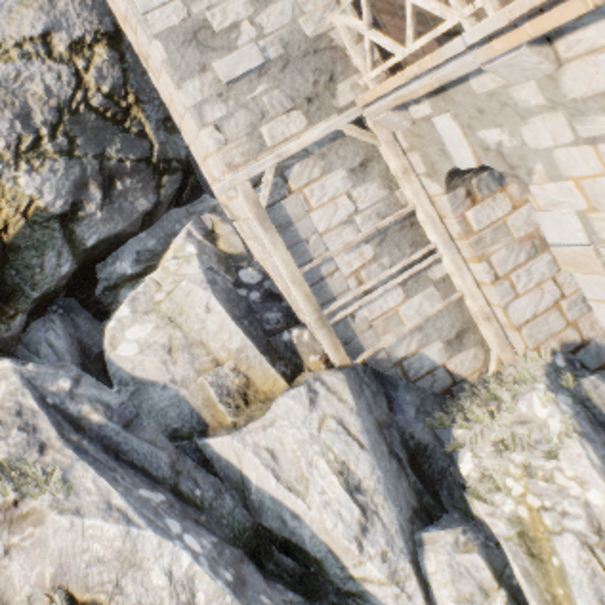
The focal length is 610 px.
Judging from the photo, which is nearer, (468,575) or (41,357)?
(468,575)

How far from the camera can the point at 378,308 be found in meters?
9.60

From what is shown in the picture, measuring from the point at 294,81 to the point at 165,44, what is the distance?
201cm

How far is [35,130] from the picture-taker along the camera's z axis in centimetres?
892

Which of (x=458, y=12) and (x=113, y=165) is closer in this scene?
(x=458, y=12)

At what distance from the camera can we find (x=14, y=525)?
24.7ft

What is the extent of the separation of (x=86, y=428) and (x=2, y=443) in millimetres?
1079

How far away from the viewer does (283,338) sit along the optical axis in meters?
9.62

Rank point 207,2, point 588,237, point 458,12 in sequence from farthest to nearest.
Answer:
point 207,2, point 588,237, point 458,12

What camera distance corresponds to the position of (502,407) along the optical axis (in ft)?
29.2

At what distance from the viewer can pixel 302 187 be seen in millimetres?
9068

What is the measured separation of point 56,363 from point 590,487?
6983 mm

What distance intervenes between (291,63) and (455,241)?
362 cm

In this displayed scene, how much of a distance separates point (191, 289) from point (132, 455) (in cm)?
255

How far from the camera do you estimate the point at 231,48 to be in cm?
854

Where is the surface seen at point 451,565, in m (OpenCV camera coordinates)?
(1.66, 3.01, 8.16)

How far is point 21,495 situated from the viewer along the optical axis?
24.2 ft

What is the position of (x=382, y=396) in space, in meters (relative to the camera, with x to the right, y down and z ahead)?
(1.08, 1.27, 9.44)

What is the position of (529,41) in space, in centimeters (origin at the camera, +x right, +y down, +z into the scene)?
(201, -238, 556)

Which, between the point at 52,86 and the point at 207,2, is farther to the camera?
the point at 52,86

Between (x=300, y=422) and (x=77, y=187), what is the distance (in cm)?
494

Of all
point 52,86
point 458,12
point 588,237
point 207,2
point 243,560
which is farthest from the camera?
point 52,86

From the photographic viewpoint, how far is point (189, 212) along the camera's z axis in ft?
34.8
